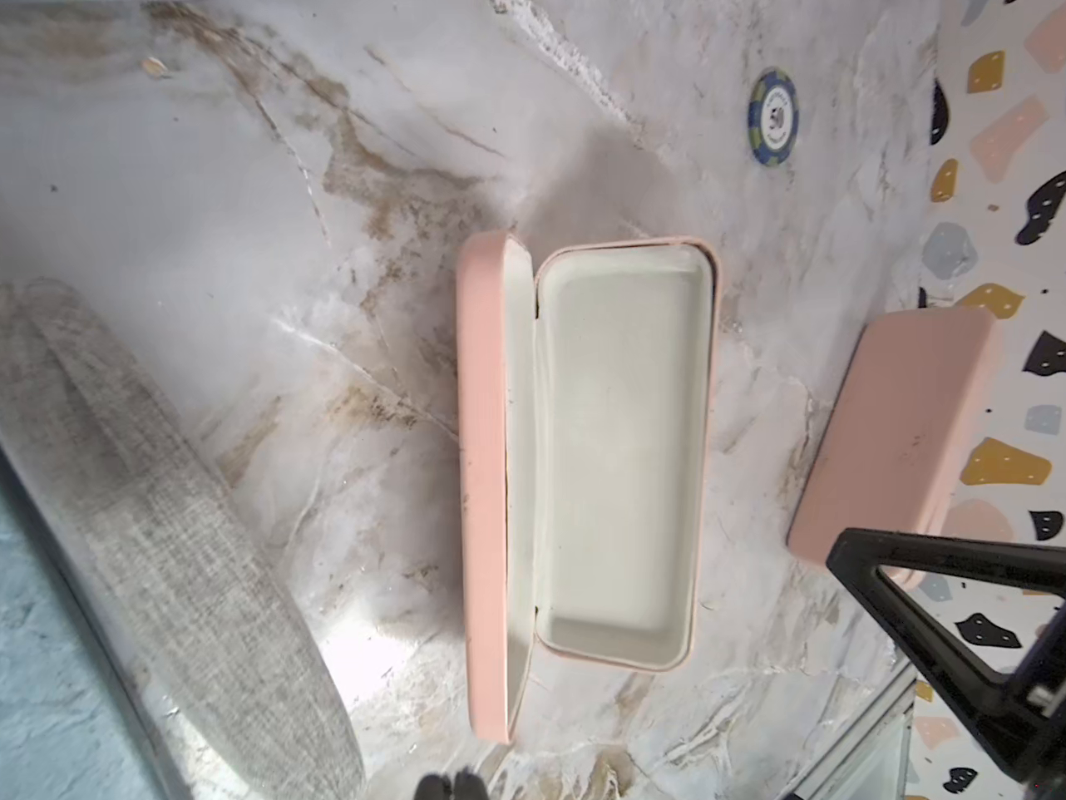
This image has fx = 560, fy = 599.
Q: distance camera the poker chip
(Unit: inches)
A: 10.9
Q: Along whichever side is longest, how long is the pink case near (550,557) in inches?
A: 6.3
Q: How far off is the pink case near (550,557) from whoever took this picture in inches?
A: 10.0
